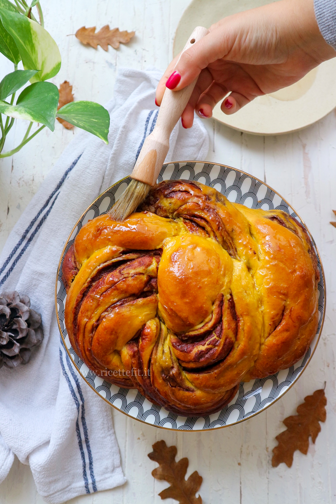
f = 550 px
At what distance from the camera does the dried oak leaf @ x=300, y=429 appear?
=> Roughly 62.3cm.
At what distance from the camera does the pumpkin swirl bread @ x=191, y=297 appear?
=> Roughly 48.9cm.
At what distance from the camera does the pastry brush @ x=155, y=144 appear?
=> Roughly 52.7cm.
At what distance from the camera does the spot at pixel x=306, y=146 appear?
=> Roughly 67.2cm.
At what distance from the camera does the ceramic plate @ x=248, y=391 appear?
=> Roughly 57.3cm.
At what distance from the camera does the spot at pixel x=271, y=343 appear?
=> Roughly 50.6cm.
